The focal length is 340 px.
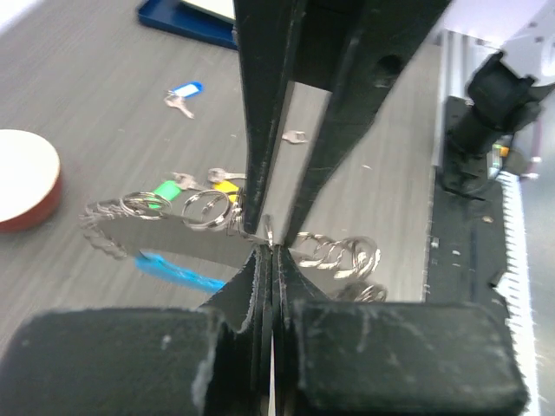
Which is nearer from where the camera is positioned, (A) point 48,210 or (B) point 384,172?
(A) point 48,210

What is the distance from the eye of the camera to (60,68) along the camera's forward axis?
50.6cm

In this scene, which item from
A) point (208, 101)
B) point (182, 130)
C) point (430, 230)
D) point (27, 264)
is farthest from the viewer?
point (208, 101)

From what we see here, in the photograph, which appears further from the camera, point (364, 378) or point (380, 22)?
point (380, 22)

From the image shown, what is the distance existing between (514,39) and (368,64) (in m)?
0.404

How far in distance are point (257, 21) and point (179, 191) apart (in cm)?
34.5

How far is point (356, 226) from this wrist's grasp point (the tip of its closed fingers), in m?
0.301

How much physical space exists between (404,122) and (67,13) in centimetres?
59.1

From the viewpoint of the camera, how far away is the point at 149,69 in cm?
52.6

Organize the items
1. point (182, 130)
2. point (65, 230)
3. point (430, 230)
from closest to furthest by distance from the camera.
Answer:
point (65, 230) < point (430, 230) < point (182, 130)

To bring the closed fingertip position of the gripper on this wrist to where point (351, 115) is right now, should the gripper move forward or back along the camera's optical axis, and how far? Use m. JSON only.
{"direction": "back", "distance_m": 0.035}

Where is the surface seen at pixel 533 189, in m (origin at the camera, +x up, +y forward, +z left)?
(0.030, 0.499, -0.379)

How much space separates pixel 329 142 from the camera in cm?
12.0

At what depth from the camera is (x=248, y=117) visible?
0.394ft

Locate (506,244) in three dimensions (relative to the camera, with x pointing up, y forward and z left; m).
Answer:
(-0.046, 0.443, -0.301)

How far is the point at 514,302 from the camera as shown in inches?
15.93

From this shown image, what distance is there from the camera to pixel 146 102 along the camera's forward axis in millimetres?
492

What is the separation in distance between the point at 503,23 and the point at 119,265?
79.1cm

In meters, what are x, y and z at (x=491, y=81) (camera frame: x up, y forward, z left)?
(0.157, 0.414, -0.262)

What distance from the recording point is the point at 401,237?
1.415ft

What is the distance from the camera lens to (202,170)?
1.462ft

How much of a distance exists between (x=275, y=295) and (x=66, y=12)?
0.699 metres

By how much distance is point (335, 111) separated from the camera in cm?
11.4

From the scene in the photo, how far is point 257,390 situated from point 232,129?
0.450 meters

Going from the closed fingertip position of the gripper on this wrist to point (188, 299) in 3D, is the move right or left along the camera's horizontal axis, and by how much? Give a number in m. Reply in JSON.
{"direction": "left", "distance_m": 0.092}

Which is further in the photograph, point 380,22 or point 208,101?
point 208,101

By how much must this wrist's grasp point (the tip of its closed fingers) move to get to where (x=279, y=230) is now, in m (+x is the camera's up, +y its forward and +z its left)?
(-0.008, 0.268, -0.005)
